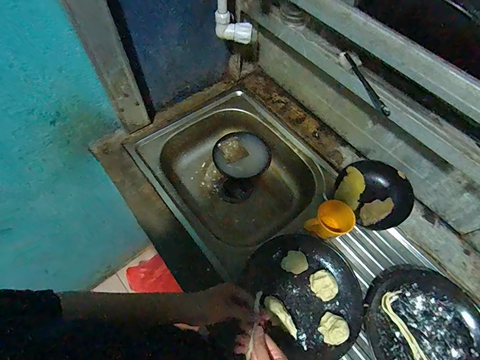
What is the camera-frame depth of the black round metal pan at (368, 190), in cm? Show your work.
Opposite edges: (332, 197), (414, 197)
Real size across the view: about 20.9 cm
Size in pixels = 414 - 332 = 82 px
Focal length: about 270 px
Depth = focal length * real size / size in pixels = 270 * 20.9 / 82 = 68.8 cm
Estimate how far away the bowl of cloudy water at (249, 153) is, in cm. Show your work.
Opposite edges: (212, 155), (271, 155)
Real size across the view: about 19.1 cm
Size in pixels = 271 - 212 = 59 px
Depth = focal length * real size / size in pixels = 270 * 19.1 / 59 = 87.4 cm
